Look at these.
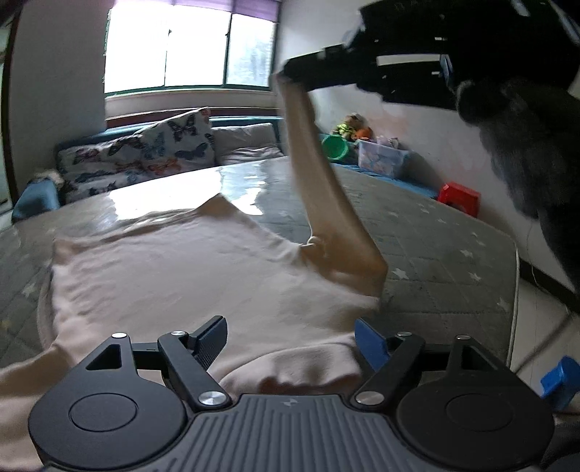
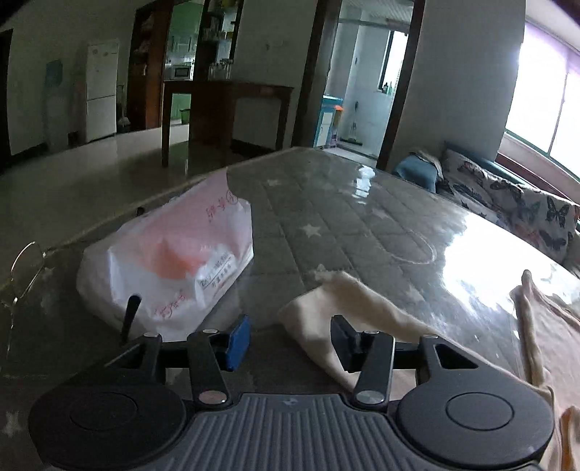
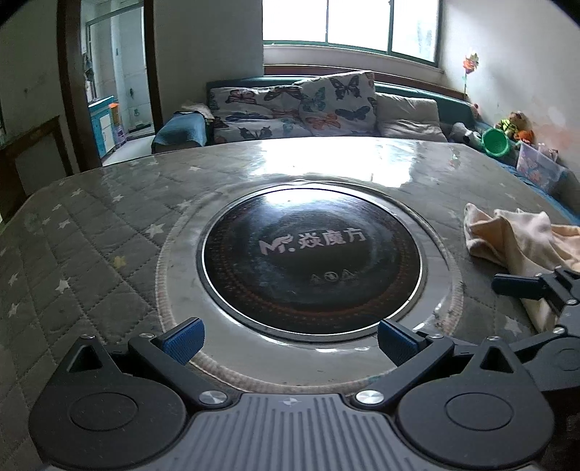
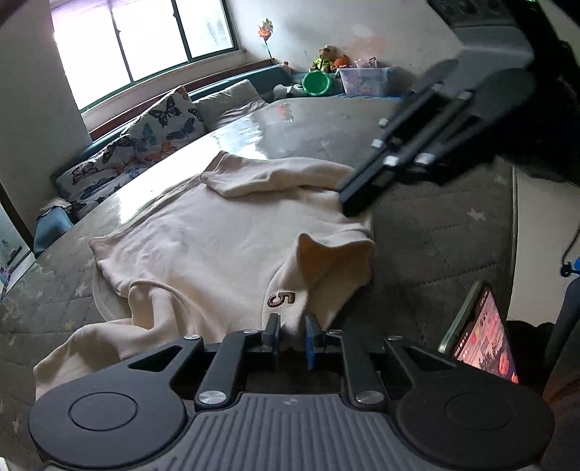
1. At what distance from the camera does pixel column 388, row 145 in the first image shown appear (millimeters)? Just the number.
1896
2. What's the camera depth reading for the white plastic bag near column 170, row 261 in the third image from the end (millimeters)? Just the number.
144
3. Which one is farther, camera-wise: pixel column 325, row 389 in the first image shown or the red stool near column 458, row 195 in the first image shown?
red stool near column 458, row 195 in the first image shown
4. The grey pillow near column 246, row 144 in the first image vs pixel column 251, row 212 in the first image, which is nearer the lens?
pixel column 251, row 212 in the first image
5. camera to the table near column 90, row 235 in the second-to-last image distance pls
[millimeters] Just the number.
282
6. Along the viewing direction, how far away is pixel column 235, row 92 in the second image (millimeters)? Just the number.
1575
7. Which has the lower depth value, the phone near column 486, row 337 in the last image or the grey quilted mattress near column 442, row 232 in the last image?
phone
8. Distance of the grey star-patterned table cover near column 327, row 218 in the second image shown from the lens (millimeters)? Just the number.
321
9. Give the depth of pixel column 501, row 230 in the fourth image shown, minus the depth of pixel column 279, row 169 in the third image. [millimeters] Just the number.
-203
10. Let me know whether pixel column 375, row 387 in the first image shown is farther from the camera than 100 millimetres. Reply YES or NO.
NO
